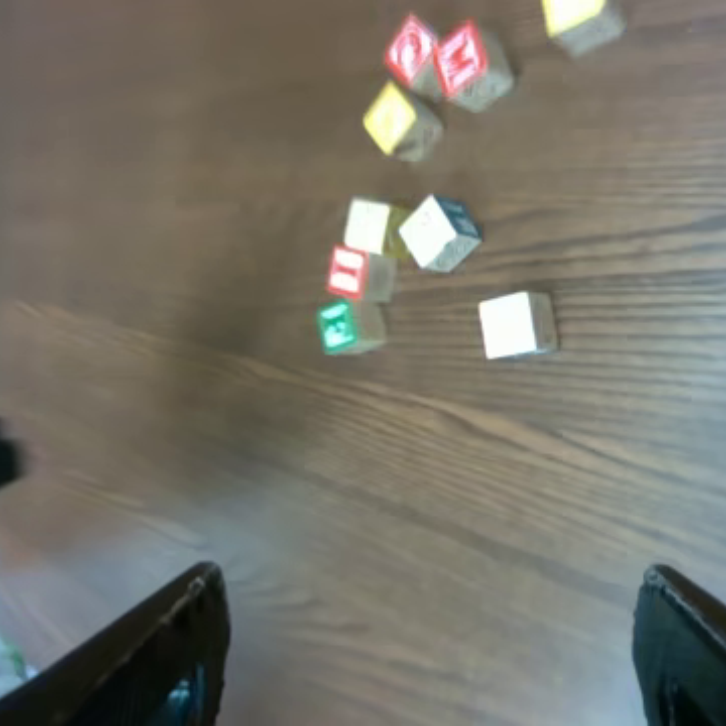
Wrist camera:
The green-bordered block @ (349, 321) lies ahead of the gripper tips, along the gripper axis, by 31 cm.
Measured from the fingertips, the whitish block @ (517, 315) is 25 cm away.
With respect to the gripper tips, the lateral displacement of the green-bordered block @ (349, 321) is 5 cm to the left.
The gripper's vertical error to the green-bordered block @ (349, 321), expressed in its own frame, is 8 cm down.
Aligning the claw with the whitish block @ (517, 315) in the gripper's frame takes 4 cm to the right and 5 cm down.
